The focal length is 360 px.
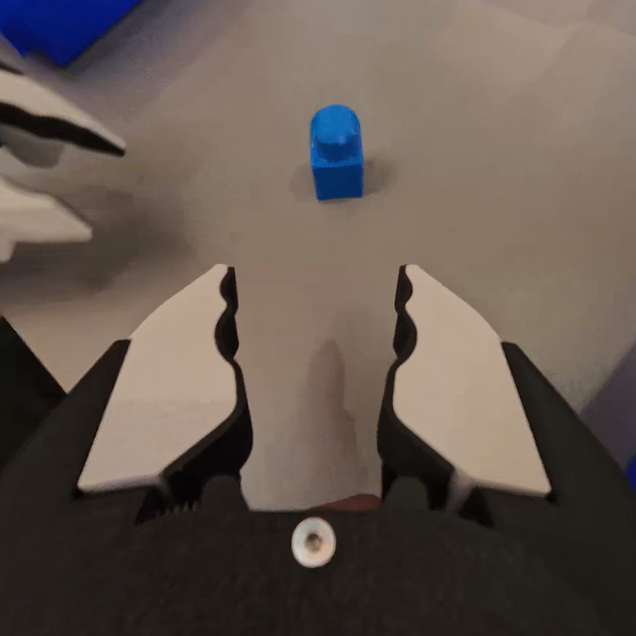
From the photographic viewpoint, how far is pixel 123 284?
0.246 m

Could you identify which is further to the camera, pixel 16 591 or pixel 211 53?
pixel 211 53

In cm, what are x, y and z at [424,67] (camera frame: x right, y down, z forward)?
(8.0, -19.2, 26.0)

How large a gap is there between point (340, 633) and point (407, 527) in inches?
0.59

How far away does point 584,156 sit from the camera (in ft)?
0.760

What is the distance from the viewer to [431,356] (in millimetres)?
86

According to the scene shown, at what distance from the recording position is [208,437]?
6.8 cm

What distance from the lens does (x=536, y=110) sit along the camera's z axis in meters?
0.243

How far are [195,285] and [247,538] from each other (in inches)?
3.02

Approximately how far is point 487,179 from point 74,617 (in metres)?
0.271

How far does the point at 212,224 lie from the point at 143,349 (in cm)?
18.2

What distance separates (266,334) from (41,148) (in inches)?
7.14

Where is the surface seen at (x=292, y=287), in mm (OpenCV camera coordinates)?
(-17, -21, 234)

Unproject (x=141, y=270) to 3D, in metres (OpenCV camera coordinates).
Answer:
(-0.123, -0.034, 0.248)

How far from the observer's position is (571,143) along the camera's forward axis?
0.770ft

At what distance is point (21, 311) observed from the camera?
250mm

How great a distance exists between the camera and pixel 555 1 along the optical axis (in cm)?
26.0

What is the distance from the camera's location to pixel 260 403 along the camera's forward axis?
22.1 centimetres

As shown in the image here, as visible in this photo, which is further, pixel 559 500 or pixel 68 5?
pixel 68 5

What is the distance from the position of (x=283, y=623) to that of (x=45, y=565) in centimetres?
3.5
